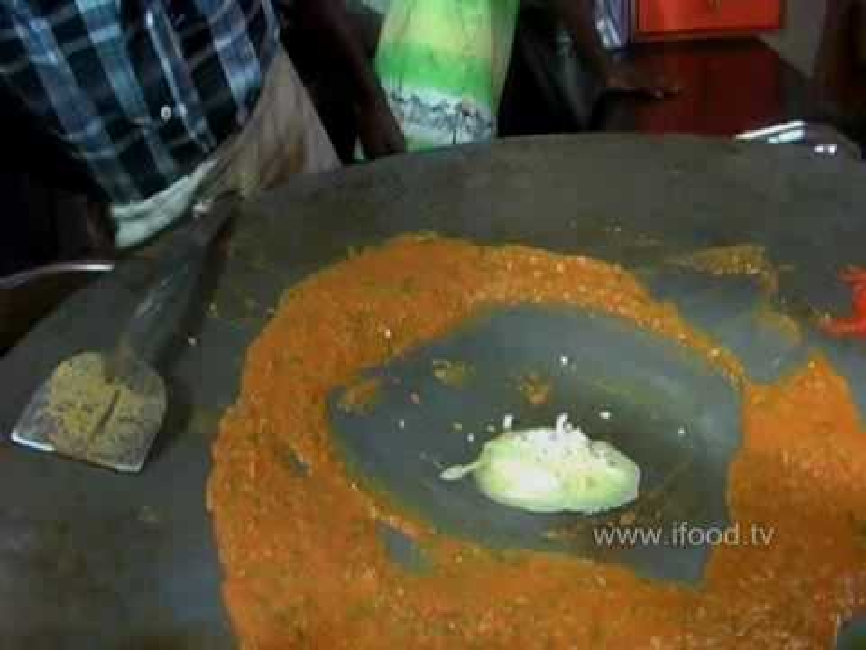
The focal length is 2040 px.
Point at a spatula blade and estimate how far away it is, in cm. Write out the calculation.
Position in the image: (100, 410)
Opposite edges: (18, 419), (163, 416)
Size in the image = sqrt((163 - 18)^2 + (419 - 416)^2) = 145 px
Actual size: about 10.2 cm
Depth = focal length * actual size / size in the image = 2040 * 10.2 / 145 = 143.5 cm
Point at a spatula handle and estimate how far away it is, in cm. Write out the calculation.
Position in the image: (172, 287)
Opposite edges: (121, 363), (230, 199)
Size in the image = sqrt((230 - 121)^2 + (363 - 199)^2) = 197 px
Actual size: about 15.3 cm
Depth = focal length * actual size / size in the image = 2040 * 15.3 / 197 = 158.4 cm
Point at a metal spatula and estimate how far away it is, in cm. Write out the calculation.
Position in the image: (121, 374)
Opposite edges: (67, 454), (230, 201)
Size in the image = sqrt((230 - 67)^2 + (454 - 201)^2) = 301 px
Actual size: about 21.4 cm
Depth = focal length * actual size / size in the image = 2040 * 21.4 / 301 = 145.0 cm
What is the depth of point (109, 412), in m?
1.447
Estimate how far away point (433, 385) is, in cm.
161.7
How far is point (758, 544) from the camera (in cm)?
145.6
